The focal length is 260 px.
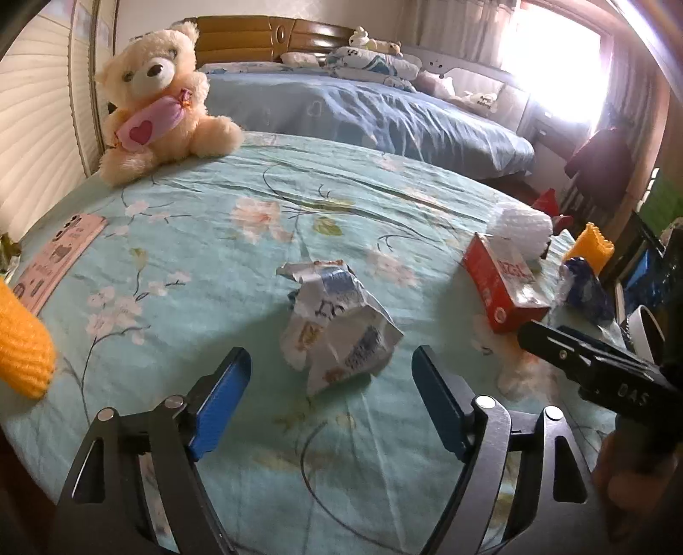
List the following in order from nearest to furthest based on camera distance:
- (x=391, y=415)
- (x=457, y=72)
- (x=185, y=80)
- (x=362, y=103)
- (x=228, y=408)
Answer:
1. (x=228, y=408)
2. (x=391, y=415)
3. (x=185, y=80)
4. (x=362, y=103)
5. (x=457, y=72)

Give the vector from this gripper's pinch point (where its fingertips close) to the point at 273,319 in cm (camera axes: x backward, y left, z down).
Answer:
(-2.3, 3.3, -1.2)

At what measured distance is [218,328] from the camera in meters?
0.143

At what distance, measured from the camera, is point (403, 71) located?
1335 millimetres

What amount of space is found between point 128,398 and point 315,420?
104 millimetres

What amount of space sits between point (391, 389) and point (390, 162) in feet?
1.072

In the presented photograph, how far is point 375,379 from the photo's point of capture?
136mm

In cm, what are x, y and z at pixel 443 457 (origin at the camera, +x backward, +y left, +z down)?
(-10.6, -6.0, 9.2)

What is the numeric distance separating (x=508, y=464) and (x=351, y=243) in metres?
0.198

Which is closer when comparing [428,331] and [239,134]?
[428,331]

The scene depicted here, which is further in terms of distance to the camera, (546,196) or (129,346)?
(546,196)

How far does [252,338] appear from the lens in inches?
5.61

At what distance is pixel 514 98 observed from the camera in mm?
1196

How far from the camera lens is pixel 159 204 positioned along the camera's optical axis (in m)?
0.220

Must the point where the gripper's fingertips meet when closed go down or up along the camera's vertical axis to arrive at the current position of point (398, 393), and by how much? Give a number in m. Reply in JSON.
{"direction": "down", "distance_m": 0.027}

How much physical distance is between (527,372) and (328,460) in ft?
0.503

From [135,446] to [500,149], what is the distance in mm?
1302

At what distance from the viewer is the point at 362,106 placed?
1.510 ft

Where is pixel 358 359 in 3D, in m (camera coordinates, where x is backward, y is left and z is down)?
(-0.120, -0.014, 0.037)

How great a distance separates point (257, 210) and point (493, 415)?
8.88 inches

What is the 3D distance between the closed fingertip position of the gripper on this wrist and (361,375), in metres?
0.025

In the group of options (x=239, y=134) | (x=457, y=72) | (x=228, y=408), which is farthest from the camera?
(x=457, y=72)

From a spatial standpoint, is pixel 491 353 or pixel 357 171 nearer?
pixel 491 353

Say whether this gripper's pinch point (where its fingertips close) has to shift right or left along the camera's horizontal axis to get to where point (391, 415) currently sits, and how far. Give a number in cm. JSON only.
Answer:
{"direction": "right", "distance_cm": 3.3}

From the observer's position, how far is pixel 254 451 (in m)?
0.101

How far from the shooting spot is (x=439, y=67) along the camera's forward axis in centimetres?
153.2

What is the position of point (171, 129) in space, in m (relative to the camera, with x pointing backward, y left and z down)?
(-0.235, 0.187, -0.180)
